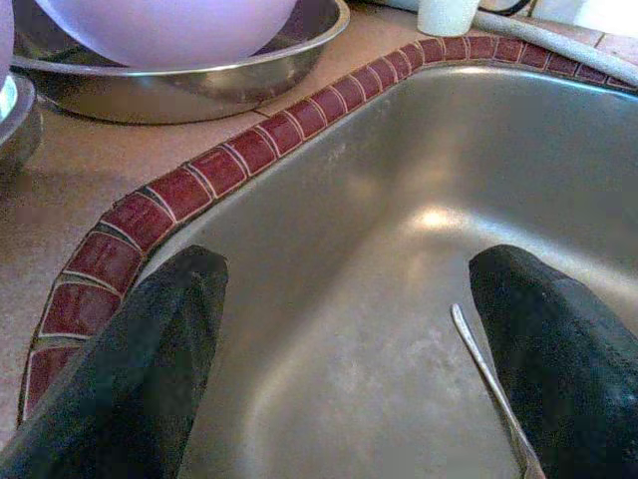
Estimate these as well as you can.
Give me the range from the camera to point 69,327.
0.104 m from the camera.
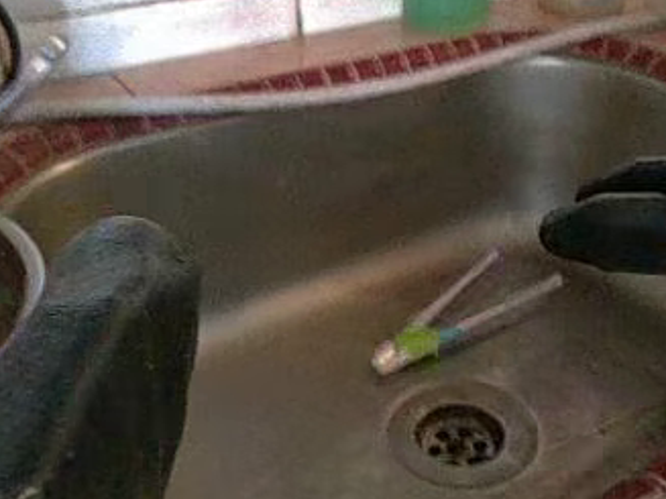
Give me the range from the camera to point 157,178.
0.454 m from the camera.
